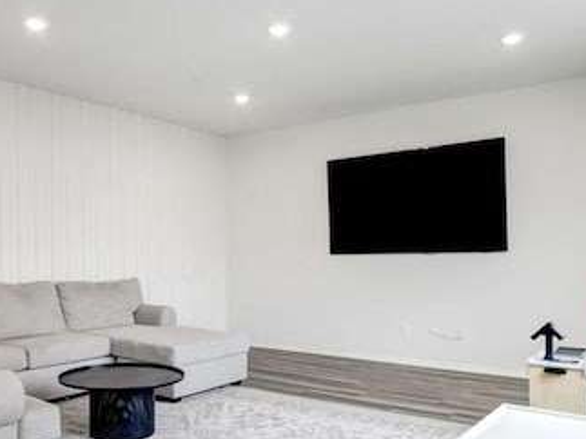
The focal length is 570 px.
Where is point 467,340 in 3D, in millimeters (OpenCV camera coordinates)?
(1700, 1211, 5834)

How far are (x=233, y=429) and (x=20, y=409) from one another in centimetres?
167

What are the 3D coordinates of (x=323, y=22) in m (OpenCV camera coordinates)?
(0.19, -1.32, 3.96)

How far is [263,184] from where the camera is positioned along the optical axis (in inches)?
287

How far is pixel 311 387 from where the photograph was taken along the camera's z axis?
4.96m

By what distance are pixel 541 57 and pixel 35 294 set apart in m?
4.63

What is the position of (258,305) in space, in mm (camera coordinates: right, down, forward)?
(-464, 1114, 7235)

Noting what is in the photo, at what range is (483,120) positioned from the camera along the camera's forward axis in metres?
5.87

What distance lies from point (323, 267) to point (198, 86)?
2628 millimetres

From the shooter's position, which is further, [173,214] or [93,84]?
[173,214]

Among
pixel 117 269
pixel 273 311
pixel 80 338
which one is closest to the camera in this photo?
pixel 80 338

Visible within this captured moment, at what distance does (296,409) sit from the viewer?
13.8 feet

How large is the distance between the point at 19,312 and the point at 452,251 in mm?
4119

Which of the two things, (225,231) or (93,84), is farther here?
(225,231)

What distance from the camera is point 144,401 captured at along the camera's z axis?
11.3ft

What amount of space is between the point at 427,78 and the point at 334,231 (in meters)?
2.01

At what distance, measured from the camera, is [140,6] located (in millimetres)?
3560

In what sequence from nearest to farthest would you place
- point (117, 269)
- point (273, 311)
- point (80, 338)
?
point (80, 338)
point (117, 269)
point (273, 311)

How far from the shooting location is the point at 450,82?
546 centimetres

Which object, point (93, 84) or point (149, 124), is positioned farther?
point (149, 124)

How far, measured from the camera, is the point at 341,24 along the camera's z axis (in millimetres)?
4005

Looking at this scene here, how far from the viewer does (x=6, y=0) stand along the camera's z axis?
3375 millimetres

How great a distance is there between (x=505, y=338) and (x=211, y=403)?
2.99m
